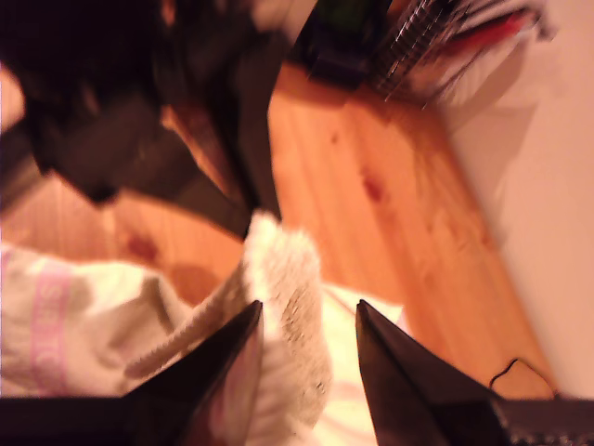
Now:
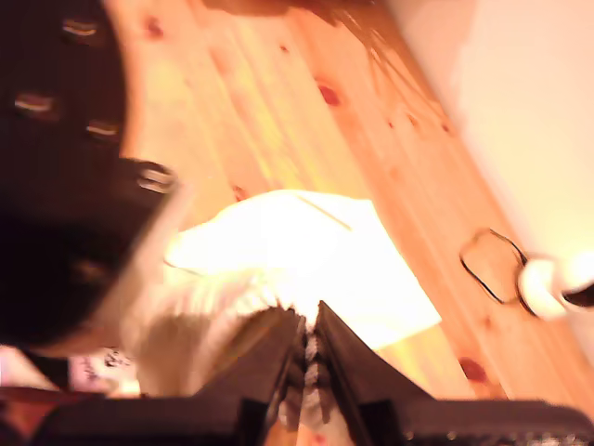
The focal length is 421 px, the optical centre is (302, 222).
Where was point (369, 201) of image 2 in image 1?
[402, 306]
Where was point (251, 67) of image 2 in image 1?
[301, 152]
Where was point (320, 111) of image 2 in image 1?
[361, 205]
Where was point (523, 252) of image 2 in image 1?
[556, 391]
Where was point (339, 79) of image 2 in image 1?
[383, 176]
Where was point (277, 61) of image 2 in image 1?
[326, 151]
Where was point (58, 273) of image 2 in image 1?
moved
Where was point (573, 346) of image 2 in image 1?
out of view
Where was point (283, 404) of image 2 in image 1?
on the gripper
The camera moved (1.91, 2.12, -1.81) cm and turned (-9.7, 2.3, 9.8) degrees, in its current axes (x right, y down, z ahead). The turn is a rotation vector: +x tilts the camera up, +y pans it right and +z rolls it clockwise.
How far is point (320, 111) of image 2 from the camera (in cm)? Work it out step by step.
Match in image 1: (361, 205)
Lens distortion: small
With the camera's turn undone = (361, 205) rotated by (9.7, -2.3, -9.8) degrees = (335, 124)
Disparity in x = 335 - 320 = 15 px
Pixels from centre = 335 - 302 = 33 px
Depth = (focal length × move right - pixels from centre × move ahead) / disparity = (421 × 1.91 - 33 × (-1.81)) / 15 = (804.11 - (-59.73)) / 15 = 863.84 / 15 = 57.6 cm
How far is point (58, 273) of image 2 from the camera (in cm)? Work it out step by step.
Match in image 1: it moved, so can't triangulate
Estimated depth ≈ 11.6 cm
